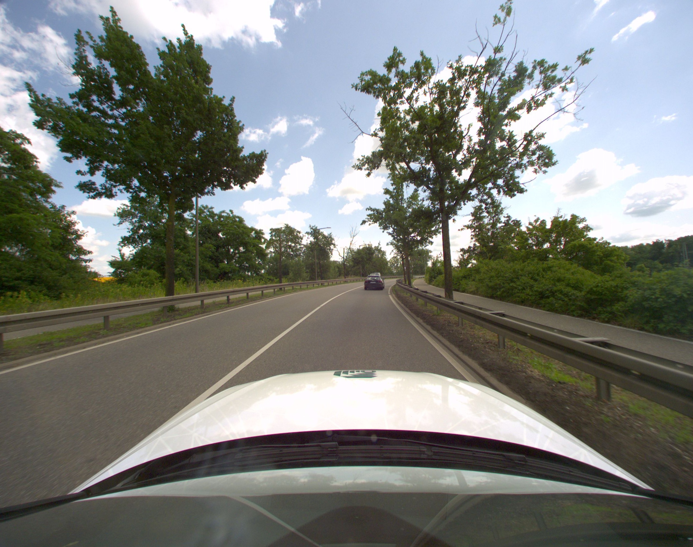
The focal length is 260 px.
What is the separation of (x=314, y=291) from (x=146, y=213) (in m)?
18.9

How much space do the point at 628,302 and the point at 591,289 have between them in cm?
103

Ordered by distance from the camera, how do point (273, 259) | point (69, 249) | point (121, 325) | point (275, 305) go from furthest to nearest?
point (273, 259)
point (69, 249)
point (275, 305)
point (121, 325)

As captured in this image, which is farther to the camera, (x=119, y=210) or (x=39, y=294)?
(x=119, y=210)

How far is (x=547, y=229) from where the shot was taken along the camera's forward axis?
1325 cm

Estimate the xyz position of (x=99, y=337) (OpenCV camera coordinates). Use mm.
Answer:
(-5936, 1526, 6107)

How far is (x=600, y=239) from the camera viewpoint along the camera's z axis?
1218 centimetres

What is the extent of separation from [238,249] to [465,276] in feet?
99.9

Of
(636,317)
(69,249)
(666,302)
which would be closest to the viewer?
(666,302)

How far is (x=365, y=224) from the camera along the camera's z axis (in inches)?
916

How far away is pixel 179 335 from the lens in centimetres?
651

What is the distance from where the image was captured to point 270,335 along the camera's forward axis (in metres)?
6.43

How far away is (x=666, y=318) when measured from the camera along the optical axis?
525 centimetres

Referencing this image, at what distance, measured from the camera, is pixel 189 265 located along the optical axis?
1096 inches

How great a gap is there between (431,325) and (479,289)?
8.57 meters

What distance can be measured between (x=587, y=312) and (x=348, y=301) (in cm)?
969

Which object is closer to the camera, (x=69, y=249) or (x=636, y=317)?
(x=636, y=317)

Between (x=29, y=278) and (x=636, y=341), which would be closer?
(x=636, y=341)

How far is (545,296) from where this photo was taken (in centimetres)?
883

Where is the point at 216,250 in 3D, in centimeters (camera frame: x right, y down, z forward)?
(-1979, -313, 3805)

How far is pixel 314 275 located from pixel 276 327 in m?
40.0

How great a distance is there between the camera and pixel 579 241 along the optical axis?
1153 centimetres

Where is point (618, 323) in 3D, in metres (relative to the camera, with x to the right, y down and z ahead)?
(6.36, 1.22, 6.19)
